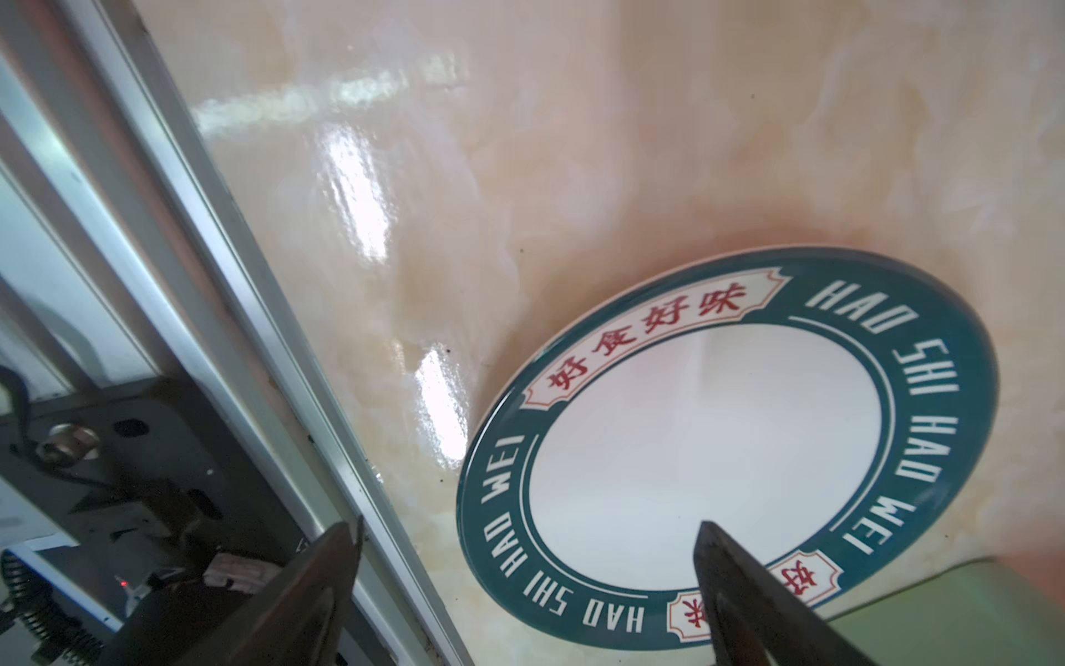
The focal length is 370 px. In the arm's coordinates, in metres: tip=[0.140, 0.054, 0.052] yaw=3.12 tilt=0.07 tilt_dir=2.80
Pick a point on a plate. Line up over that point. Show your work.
Plate: at (774, 394)
Going straight down, the gripper lands at: (520, 449)
Error right in the picture: about 0.087 m
Error up in the picture: about 0.011 m
Picture right, in the arm's axes = (cos(yaw), sin(yaw)) = (cos(3.12), sin(3.12)) = (-1.000, 0.022)
Picture up, in the arm's axes = (-sin(yaw), cos(yaw)) = (-0.022, -1.000)
Move = error right * picture right + error up * picture up = 0.087 * (-1.000, 0.022) + 0.011 * (-0.022, -1.000) = (-0.087, -0.009) m
Goal = tip + move = (0.140, 0.054) + (-0.087, -0.009) = (0.053, 0.045) m
Length of the move = sqrt((-0.087)^2 + (-0.009)^2) = 0.087 m
Lined up before the move (within 0.02 m)? 0.087 >= 0.02, so no
